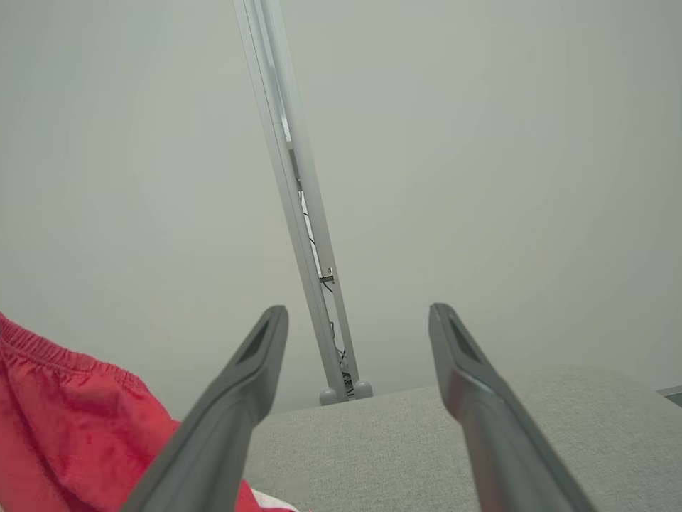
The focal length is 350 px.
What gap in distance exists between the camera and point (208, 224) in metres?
0.674

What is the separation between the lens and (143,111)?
0.649m

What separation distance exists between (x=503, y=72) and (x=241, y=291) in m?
0.625

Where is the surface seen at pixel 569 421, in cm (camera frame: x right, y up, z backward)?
(22.5, -16.2, -32.0)

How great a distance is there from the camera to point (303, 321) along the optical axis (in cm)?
70.0

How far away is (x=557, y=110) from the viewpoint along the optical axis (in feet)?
2.067

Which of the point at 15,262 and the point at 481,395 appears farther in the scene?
the point at 15,262

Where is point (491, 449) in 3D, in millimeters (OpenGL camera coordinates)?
(29, -37, -62)

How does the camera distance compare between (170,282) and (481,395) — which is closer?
(481,395)

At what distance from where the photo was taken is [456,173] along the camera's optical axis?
65.4cm

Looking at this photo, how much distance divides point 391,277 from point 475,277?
0.167 metres

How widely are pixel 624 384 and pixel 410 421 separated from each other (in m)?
0.248

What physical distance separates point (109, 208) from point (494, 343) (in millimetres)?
792

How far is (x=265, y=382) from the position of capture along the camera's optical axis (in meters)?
0.081

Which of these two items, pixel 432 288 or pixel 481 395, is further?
pixel 432 288

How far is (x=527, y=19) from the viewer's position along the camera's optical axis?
61.3 centimetres

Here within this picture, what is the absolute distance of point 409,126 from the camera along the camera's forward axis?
0.647m

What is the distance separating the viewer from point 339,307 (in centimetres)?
70.1

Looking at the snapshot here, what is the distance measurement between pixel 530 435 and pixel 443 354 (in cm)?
2.9

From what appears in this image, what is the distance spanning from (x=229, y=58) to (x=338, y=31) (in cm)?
19.4

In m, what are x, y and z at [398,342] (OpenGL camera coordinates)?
(0.119, -0.179, -0.707)
